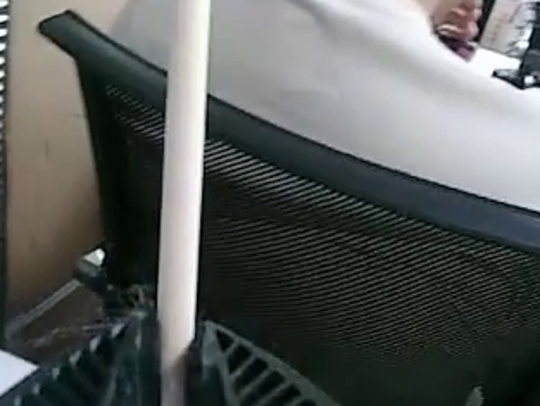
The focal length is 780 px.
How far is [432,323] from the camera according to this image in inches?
20.99

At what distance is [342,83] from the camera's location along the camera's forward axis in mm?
513

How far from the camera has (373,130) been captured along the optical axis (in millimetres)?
507

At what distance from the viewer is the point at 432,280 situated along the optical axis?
0.512 m

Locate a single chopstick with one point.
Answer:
[185,52]

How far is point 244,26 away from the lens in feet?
1.760

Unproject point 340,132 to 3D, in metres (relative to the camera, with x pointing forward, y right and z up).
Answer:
(0.512, 0.045, 0.046)

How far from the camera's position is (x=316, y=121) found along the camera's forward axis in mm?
516

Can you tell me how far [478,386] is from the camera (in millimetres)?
566

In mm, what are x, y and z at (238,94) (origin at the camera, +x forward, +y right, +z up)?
(533, -21, 74)

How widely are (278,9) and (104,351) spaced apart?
1.446ft

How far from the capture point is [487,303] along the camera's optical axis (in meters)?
0.517
